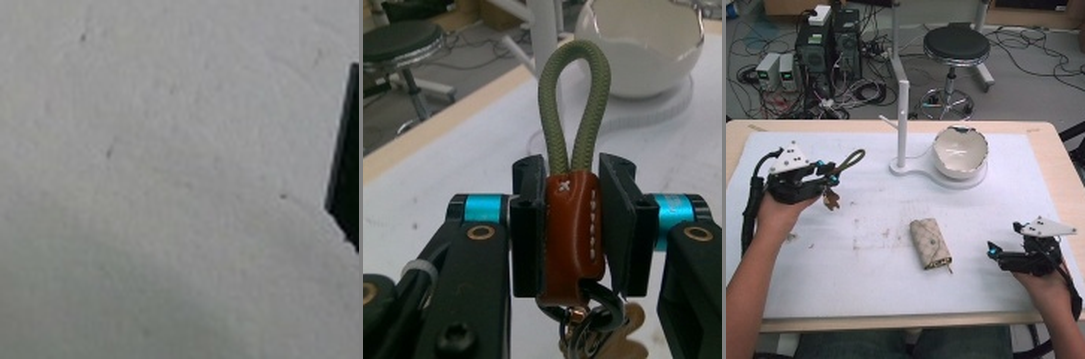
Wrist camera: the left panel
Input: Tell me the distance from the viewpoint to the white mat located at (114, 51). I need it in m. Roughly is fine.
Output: 0.16 meters.
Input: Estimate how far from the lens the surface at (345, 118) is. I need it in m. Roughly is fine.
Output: 0.11 meters.
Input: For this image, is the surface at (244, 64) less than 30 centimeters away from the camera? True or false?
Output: True.
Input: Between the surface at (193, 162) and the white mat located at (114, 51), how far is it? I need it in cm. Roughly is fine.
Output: 3 centimeters.
